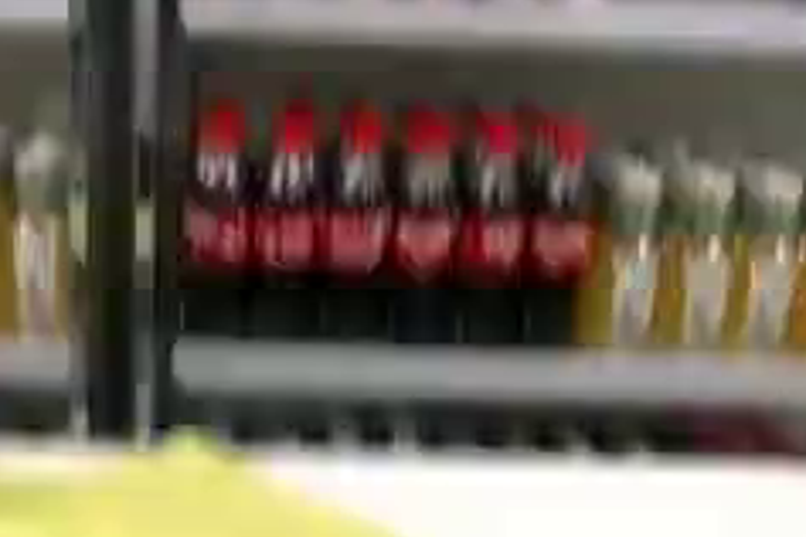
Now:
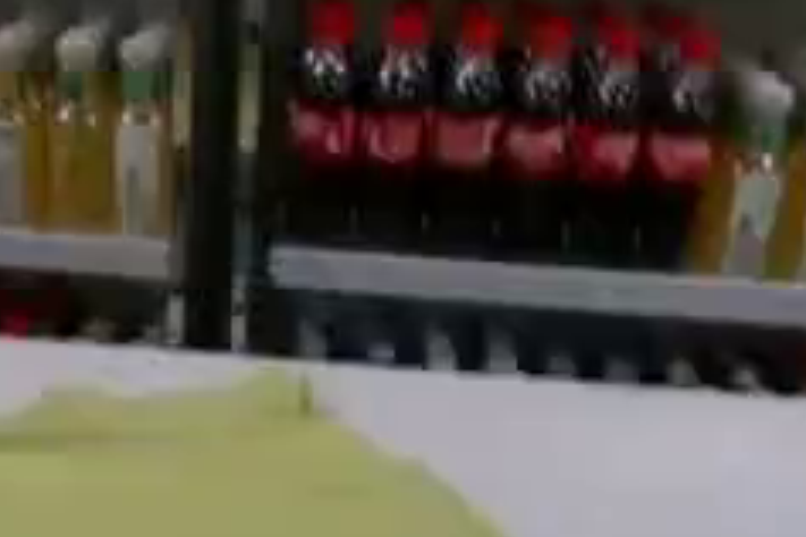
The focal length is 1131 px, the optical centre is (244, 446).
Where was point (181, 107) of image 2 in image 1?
[78, 214]
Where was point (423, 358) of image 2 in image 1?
[330, 447]
